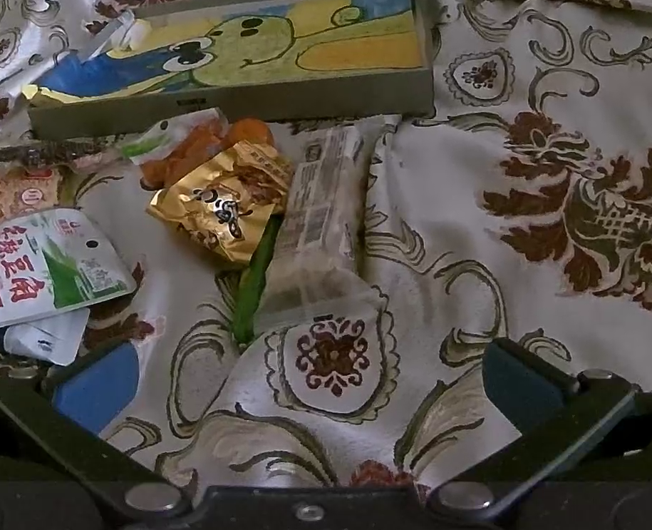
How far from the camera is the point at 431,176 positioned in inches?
12.94

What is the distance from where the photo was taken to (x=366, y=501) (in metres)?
0.06

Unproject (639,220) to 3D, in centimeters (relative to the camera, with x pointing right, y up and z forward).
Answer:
(18.2, 2.2, 27.0)

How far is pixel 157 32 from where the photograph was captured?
0.58 meters

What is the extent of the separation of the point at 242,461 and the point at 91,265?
0.567 feet

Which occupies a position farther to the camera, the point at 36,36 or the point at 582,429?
the point at 36,36

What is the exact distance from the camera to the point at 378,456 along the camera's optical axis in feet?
0.62

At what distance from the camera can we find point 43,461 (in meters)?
0.06

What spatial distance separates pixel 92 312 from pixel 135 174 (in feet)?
0.40

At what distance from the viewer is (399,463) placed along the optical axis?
0.19 m

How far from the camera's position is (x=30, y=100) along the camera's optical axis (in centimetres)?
41.6

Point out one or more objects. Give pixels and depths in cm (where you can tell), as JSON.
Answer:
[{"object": "orange snack bag", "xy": [198, 146], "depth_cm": 35.1}, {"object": "clear-wrapped bar", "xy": [316, 214]}]

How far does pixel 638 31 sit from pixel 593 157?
0.417 ft

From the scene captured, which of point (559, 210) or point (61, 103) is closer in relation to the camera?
point (559, 210)

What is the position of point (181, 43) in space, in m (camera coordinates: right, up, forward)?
(-0.165, 0.249, 0.554)

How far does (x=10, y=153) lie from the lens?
325 millimetres

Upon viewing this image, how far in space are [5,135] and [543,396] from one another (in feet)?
1.60

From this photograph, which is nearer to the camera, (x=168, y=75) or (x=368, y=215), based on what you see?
(x=368, y=215)
